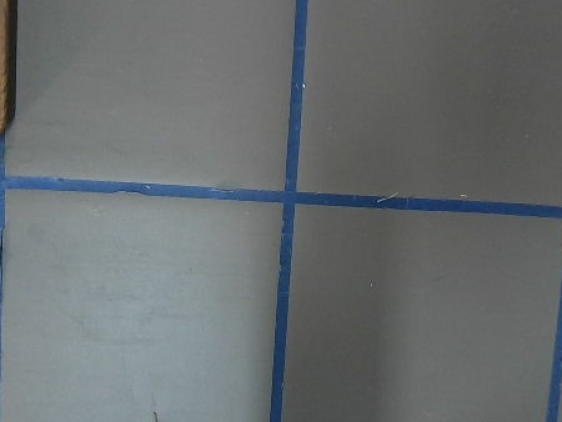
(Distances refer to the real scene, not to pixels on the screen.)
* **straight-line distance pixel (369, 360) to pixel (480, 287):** 11 centimeters
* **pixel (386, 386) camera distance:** 50 centimeters
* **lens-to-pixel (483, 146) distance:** 49 centimeters
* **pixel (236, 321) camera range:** 49 centimeters
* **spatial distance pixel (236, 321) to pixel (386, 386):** 14 centimeters
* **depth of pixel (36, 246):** 47 centimeters
